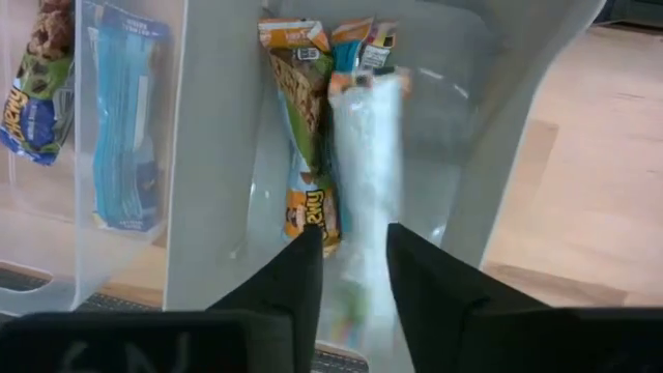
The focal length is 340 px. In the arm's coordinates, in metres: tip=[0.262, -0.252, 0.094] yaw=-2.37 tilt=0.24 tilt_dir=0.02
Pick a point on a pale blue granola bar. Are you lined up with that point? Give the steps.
Pale blue granola bar: pixel (365, 146)
Spot straight below the gripper: (373, 193)
Gap right in the image ≈ -0.005 m
Gap up in the image ≈ 0.025 m
Image right, in the arm's axes = (cos(yaw), sin(yaw)) = (cos(-2.37), sin(-2.37)) = (-0.717, -0.697)
Image up, in the arm's axes = (-sin(yaw), cos(yaw)) = (0.697, -0.717)
Move = gap right × image right + gap up × image up = -0.005 × (-0.717, -0.697) + 0.025 × (0.697, -0.717) = (0.021, -0.014) m
New position = tip + move = (0.262, -0.252) + (0.021, -0.014) = (0.283, -0.266) m
Length of the move = √(0.021² + (-0.014)²) = 0.025 m
Lined up (within 0.02 m)? 0.025 ≥ 0.02, so no
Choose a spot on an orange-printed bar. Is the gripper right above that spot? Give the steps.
Orange-printed bar: pixel (301, 124)
Spot straight below the gripper: (373, 193)
Gap right in the image ≈ -0.039 m
Gap up in the image ≈ 0.036 m
Image right, in the arm's axes = (cos(yaw), sin(yaw)) = (cos(-2.37), sin(-2.37)) = (-0.717, -0.697)
Image up, in the arm's axes = (-sin(yaw), cos(yaw)) = (0.697, -0.717)
Move = gap right × image right + gap up × image up = -0.039 × (-0.717, -0.697) + 0.036 × (0.697, -0.717) = (0.053, 0.001) m
New position = tip + move = (0.262, -0.252) + (0.053, 0.001) = (0.315, -0.251) m
Length of the move = √(0.053² + 0.001²) = 0.053 m
Lined up (within 0.02 m)? 0.053 ≥ 0.02, so no
